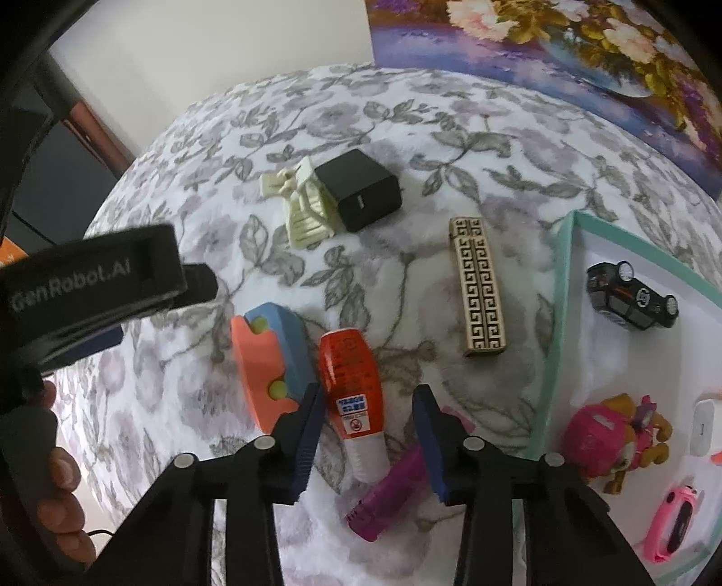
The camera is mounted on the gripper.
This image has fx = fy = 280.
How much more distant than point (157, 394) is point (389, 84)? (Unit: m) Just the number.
0.087
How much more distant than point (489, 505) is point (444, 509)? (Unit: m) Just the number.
0.063
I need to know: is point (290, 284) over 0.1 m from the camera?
yes
